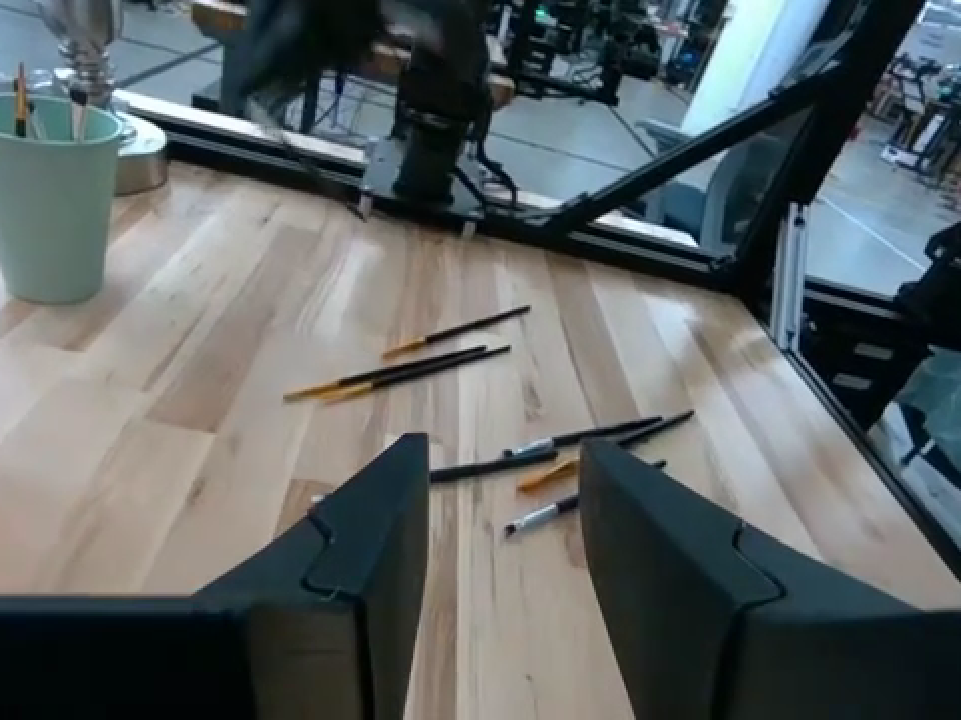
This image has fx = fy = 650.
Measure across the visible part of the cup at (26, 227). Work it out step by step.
Physical size ≈ 12.5 cm
Edges: (18, 298), (43, 97)
Size in pixels = √((43 − 18)² + (298 − 97)²) = 203 px
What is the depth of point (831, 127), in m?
0.631
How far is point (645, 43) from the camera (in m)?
1.700
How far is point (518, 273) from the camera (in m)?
0.636
